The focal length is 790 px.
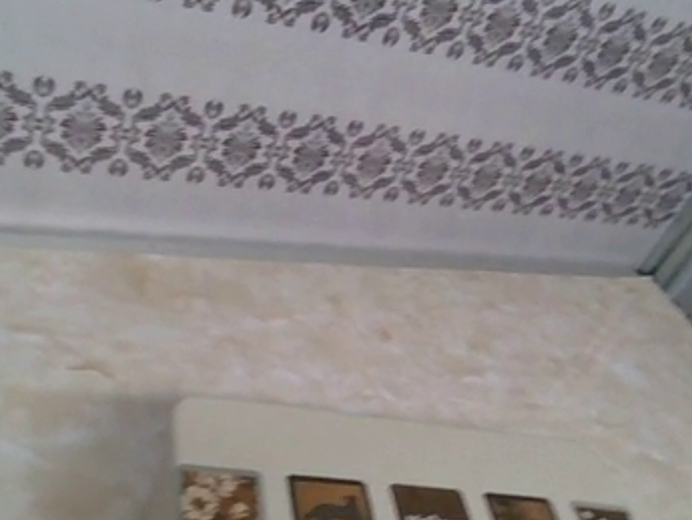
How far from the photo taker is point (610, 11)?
0.66 metres

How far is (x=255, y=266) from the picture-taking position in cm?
61.4

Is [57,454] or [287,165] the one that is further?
[287,165]

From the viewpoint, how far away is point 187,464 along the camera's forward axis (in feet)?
1.10

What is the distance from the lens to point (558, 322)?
0.71 meters

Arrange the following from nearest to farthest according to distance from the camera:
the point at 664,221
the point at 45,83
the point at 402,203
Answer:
the point at 45,83
the point at 402,203
the point at 664,221

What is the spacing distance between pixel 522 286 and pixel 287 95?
28.8 cm

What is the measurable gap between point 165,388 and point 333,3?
29.0cm

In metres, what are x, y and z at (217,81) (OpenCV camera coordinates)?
(-0.092, -0.126, 0.565)

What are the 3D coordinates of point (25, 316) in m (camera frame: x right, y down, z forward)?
(-0.202, 0.035, 0.483)

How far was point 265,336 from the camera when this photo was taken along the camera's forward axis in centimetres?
55.2

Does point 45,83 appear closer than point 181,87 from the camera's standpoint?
Yes

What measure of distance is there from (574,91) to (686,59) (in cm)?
11.1

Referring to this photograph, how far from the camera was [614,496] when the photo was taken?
421mm

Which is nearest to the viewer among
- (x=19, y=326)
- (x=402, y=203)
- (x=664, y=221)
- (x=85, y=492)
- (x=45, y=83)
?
(x=85, y=492)

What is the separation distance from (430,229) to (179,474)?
0.45 metres

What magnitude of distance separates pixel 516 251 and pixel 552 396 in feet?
0.71

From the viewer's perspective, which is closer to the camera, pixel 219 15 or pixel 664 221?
pixel 219 15

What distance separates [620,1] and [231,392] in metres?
0.44

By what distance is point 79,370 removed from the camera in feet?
1.53

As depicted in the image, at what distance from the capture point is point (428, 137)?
0.67 metres

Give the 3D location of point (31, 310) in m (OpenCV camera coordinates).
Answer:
(-0.201, 0.032, 0.490)

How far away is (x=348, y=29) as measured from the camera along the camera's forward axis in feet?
1.90
